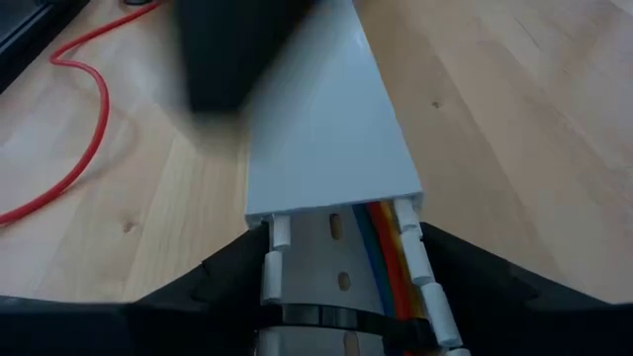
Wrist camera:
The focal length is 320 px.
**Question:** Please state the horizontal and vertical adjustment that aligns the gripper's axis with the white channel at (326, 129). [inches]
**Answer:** To line the gripper up with the white channel at (326, 129) in its own frame, it should move 0.3 inches left and 1.3 inches up.

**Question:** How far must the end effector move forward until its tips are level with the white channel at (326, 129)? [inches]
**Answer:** Measured along the approach axis, the fingertips are short of the white channel at (326, 129) by 0.7 inches.

